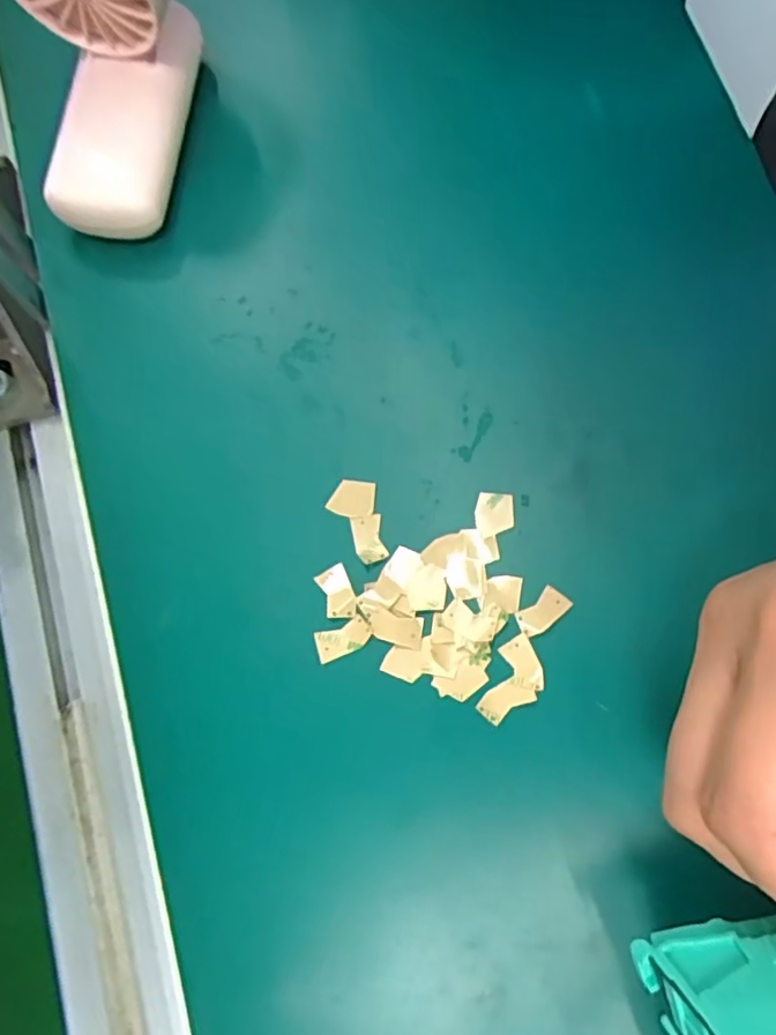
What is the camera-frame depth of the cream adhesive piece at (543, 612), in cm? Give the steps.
Edges: (520, 632), (563, 593)
True size parallel to the image plane ≈ 2.1 cm
Size in pixels = √((563 − 520)² + (632 − 593)²) = 58 px
Focal length ≈ 680 px
Distance = focal length × true size ÷ size in pixels = 680 × 2.1 ÷ 58 = 24.6 cm
